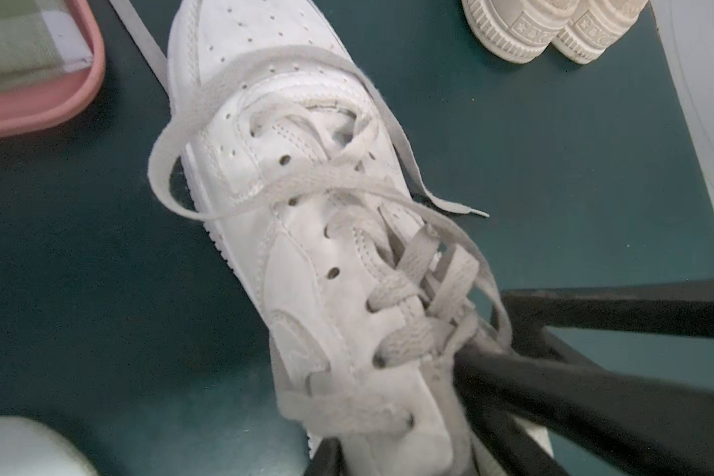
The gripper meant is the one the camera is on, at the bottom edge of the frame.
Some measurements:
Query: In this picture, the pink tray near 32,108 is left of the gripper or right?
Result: left
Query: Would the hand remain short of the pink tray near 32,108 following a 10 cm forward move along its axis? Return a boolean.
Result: false
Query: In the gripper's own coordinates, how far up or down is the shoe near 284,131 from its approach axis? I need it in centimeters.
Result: 7.6 up
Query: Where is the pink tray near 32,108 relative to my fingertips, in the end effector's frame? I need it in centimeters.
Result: 13.0 left, 8.2 up, 7.4 forward
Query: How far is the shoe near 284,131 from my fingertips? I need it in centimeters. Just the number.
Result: 10.2
